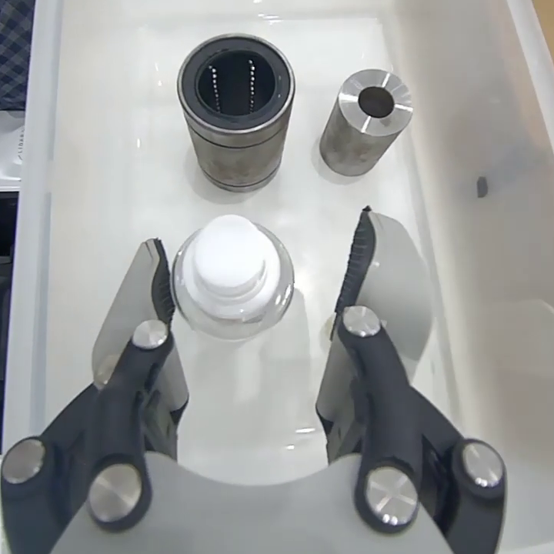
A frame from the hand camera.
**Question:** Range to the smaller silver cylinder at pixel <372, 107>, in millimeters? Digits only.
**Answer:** 186

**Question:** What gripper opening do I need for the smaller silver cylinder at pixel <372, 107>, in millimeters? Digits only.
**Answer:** 35

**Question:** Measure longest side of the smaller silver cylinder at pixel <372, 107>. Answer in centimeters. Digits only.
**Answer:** 6.0

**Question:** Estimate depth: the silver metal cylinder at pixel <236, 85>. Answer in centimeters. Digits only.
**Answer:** 18.4

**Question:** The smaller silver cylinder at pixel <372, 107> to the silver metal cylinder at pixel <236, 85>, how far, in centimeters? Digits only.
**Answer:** 7.0

